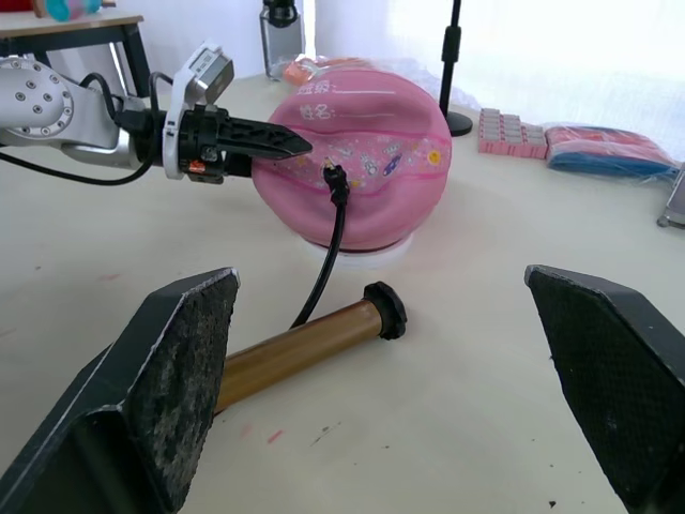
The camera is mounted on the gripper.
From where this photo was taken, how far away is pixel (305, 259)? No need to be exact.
38 centimeters.

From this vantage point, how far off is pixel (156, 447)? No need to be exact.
6 centimeters.

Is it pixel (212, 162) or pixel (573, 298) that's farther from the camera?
Pixel (212, 162).

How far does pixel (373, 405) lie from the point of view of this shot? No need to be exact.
26 centimeters.

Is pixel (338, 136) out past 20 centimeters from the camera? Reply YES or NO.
YES.

